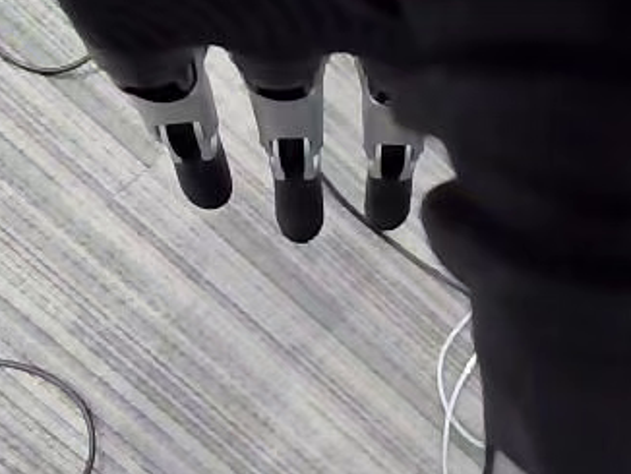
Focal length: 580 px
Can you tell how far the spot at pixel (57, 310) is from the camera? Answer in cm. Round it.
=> About 58 cm.
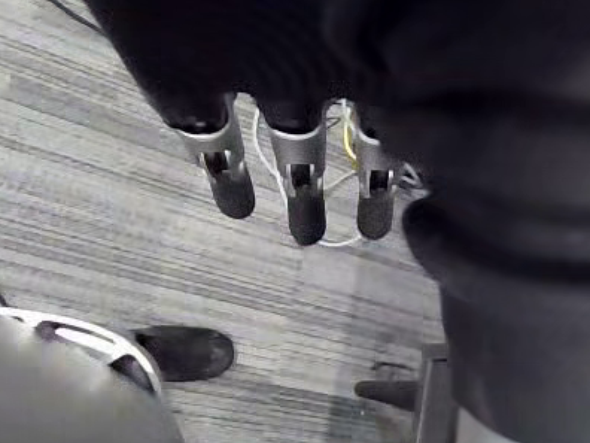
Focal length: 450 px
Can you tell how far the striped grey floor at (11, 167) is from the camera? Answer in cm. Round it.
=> About 59 cm.
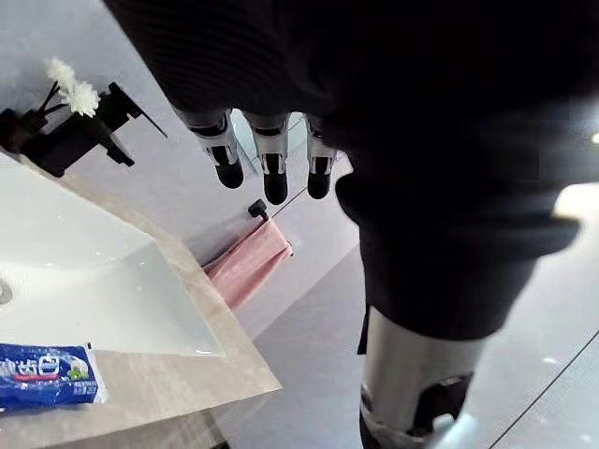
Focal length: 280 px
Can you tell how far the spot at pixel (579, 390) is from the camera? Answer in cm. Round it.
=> About 90 cm.
